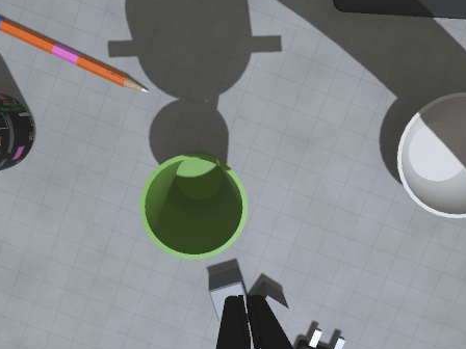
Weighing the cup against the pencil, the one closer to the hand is the cup.
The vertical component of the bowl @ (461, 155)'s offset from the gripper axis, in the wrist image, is 3 centimetres up.
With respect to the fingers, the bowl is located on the right.
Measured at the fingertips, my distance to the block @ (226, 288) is 17 centimetres.
